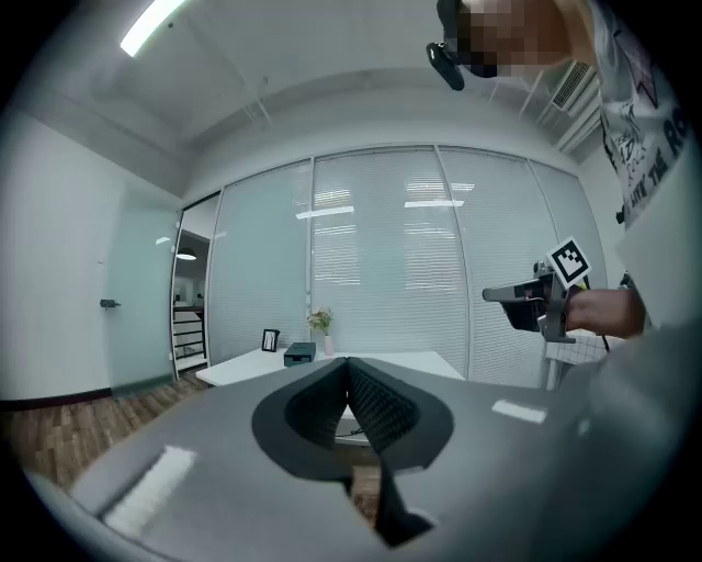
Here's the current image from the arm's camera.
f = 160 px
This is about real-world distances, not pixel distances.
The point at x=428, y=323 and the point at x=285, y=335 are 1.028 meters apart.
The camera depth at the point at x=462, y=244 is 1.024 meters.
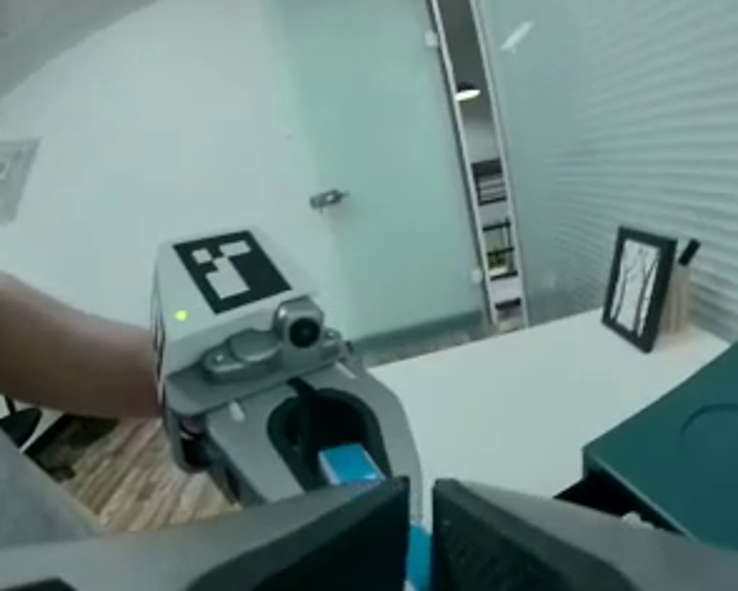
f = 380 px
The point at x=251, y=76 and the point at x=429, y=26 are 1.098 meters apart.
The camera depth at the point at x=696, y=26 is 0.308 meters.
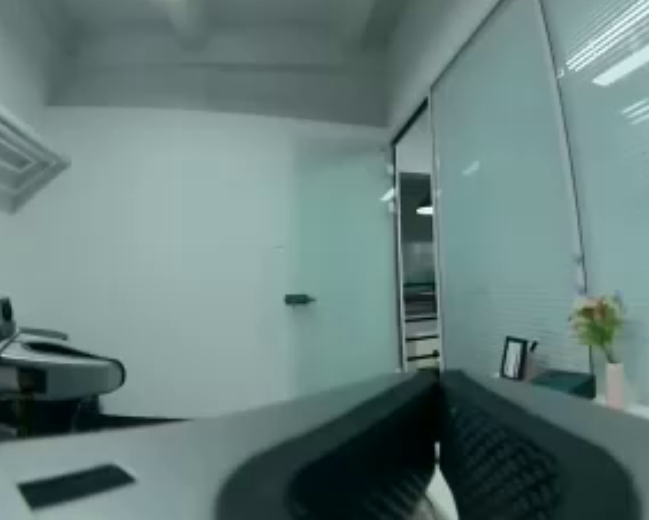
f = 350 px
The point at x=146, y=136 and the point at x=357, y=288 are 2.211 meters apart.
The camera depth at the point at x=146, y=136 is 2.909 meters.
